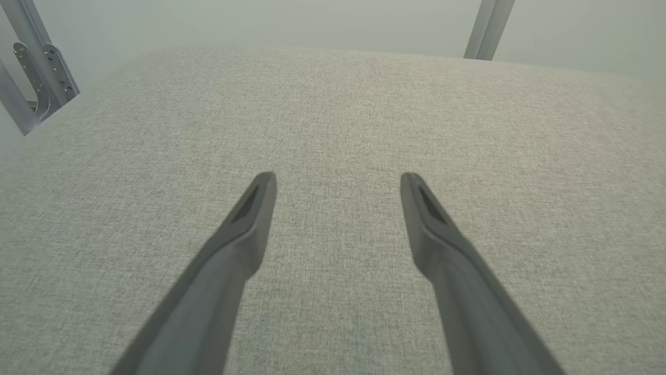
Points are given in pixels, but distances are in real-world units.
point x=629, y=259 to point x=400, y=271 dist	5.6 inches.
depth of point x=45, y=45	26.7 inches.
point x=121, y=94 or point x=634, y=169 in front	Point x=634, y=169.
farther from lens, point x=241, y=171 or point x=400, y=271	Point x=241, y=171.
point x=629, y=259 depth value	7.3 inches.
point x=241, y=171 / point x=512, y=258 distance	7.1 inches.
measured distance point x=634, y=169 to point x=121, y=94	18.3 inches.
